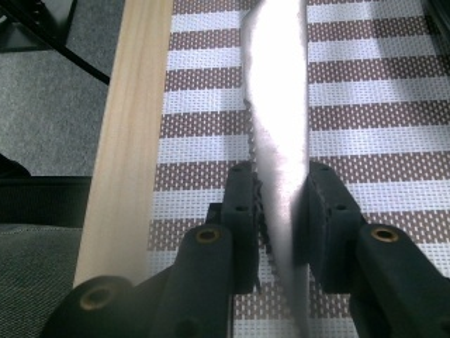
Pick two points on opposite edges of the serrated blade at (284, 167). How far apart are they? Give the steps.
True size ≈ 1.6 cm
Edge pixels: (254, 168), (306, 167)
Apparent size = √((306 − 254)² + (168 − 167)²) = 52 px
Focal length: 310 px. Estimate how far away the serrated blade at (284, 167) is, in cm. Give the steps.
Distance from the camera = focal length × true size ÷ apparent size = 310 × 1.6 ÷ 52 = 9.5 cm
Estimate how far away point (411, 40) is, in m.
0.136
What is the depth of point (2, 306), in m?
0.175
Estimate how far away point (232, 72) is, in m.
0.136
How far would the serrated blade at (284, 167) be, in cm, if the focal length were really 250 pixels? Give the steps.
Distance from the camera = focal length × true size ÷ apparent size = 250 × 1.6 ÷ 52 = 7.7 cm
